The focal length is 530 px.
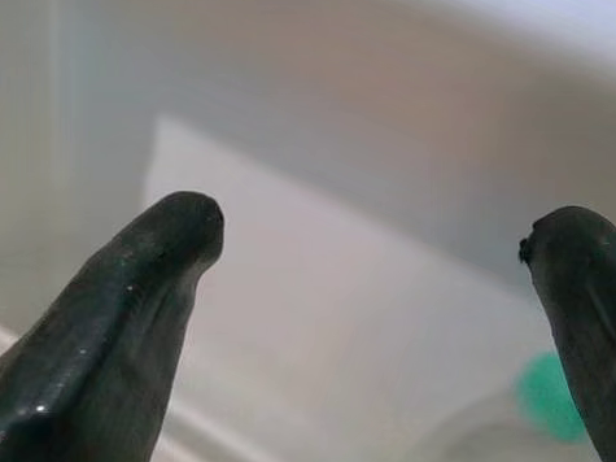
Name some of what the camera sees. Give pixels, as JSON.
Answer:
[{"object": "green cap", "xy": [546, 395]}]

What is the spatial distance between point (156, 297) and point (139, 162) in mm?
201

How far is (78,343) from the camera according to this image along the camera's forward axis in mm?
62

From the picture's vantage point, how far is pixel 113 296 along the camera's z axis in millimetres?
68

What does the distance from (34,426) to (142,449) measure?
0.069 ft

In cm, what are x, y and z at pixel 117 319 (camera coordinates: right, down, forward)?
(-2.3, 1.1, 6.6)

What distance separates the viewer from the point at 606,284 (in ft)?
0.245

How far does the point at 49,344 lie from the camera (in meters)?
0.063

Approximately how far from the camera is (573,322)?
84mm

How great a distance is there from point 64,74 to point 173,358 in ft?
0.696

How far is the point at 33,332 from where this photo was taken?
0.065m

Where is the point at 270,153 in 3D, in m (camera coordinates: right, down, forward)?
(-0.016, -0.033, 0.225)

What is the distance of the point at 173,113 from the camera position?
0.776ft

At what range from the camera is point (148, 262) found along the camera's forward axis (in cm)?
7.6
